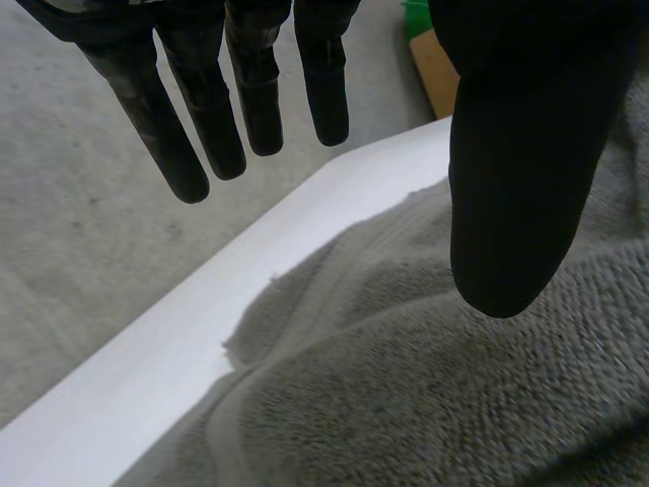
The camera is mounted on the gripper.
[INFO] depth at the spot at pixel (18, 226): 48.2 cm
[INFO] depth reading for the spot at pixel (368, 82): 107.5 cm
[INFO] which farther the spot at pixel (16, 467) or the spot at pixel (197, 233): The spot at pixel (197, 233)
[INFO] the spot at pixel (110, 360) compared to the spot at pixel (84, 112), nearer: The spot at pixel (110, 360)
